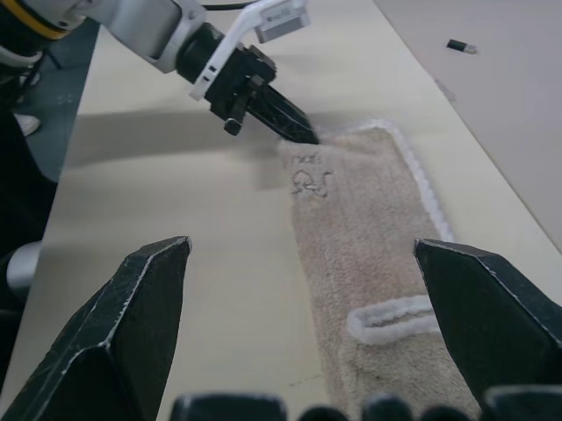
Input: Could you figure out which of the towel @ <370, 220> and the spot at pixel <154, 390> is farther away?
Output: The towel @ <370, 220> is deeper.
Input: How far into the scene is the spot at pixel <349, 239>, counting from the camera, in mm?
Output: Maybe 250 millimetres.
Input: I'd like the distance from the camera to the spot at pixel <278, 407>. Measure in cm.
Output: The camera is 4.8 centimetres from the spot at pixel <278, 407>.
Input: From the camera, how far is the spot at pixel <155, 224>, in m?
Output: About 0.263 metres.
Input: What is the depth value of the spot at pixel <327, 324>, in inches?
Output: It's roughly 8.4 inches from the lens.
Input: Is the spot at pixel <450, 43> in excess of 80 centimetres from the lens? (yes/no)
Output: no
